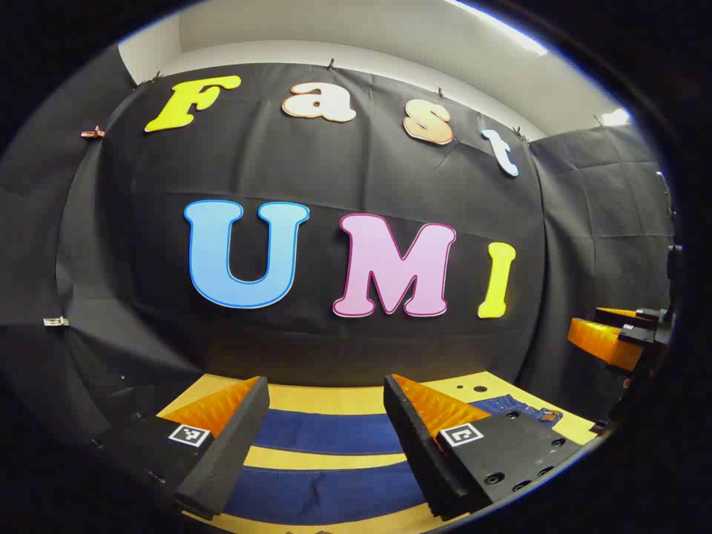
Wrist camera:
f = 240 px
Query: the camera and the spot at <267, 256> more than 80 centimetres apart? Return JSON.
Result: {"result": false}
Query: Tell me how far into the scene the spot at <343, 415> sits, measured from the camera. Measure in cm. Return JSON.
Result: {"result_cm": 53.6}
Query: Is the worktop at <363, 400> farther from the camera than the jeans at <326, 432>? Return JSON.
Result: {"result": true}
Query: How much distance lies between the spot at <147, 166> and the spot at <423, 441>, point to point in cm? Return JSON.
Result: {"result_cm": 78.3}
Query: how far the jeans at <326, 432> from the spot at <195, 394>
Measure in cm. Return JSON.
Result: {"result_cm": 42.6}
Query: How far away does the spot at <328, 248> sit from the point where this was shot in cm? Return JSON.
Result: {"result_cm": 51.7}
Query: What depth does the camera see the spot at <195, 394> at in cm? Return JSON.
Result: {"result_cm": 50.5}
